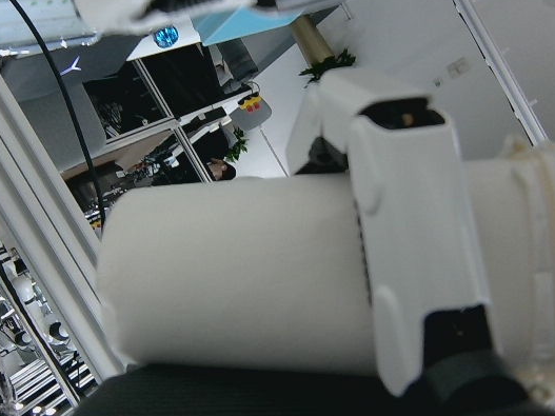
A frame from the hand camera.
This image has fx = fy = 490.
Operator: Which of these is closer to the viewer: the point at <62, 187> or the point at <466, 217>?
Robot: The point at <466, 217>, it seems.
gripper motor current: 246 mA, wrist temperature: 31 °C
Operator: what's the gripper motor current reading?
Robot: 246 mA
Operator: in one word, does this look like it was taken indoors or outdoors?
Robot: indoors
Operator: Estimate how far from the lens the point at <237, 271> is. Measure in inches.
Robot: I'd estimate 5 in.
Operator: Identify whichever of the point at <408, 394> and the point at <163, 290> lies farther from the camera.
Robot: That's the point at <163, 290>.
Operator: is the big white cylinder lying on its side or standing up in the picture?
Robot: lying on its side
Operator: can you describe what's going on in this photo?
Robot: a large, smooth white cylinder fills the middle of the view, with a white and black mechanical part right up against it. behind it is a tilted view of a room with pale walls, metal framing, some green plants and a person with dark hair partly in sight.
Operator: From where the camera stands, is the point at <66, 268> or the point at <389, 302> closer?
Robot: The point at <389, 302>, by the look of it.
